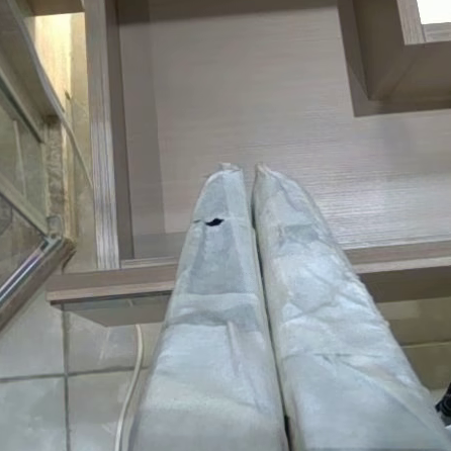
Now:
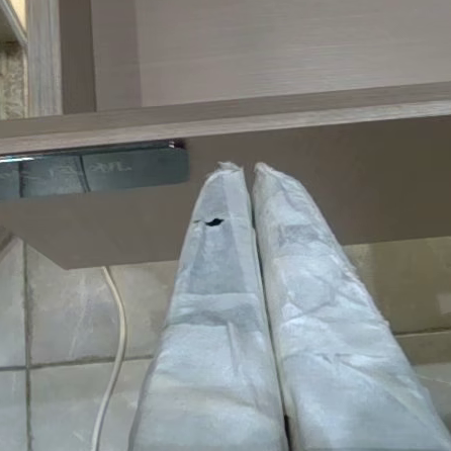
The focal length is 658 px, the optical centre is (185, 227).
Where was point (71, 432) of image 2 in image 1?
[100, 426]
